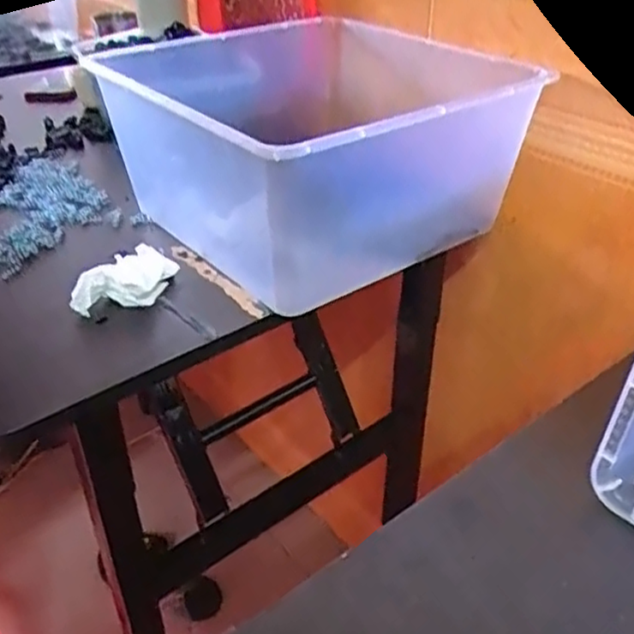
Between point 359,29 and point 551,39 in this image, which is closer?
point 551,39

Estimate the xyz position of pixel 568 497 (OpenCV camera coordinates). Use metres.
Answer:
(0.137, 0.098, 0.370)

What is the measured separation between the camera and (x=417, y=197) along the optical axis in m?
0.504

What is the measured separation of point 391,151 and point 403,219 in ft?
0.224

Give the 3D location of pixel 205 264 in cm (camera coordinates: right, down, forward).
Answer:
(-9.2, -4.4, 56.0)

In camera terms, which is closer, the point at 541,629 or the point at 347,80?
the point at 541,629

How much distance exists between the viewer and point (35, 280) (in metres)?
0.593

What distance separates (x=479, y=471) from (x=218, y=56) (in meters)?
0.466

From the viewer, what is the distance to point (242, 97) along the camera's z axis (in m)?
0.714

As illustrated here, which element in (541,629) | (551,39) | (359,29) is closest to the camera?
(541,629)

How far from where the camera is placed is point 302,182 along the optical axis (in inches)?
16.94

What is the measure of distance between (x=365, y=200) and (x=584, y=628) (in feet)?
0.940

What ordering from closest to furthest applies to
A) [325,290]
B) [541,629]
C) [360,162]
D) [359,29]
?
[541,629] → [360,162] → [325,290] → [359,29]

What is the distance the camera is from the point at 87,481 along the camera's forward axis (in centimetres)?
50.0

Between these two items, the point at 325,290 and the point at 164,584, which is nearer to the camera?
the point at 325,290

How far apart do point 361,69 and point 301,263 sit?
0.299 meters

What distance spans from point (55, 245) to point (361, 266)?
271mm

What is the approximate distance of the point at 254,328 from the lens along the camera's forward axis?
506mm

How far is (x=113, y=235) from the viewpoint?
62.7cm

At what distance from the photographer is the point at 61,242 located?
0.589 m

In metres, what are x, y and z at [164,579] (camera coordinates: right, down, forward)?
(-0.136, 0.236, 0.608)

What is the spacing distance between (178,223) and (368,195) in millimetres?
263

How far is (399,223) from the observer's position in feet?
1.673
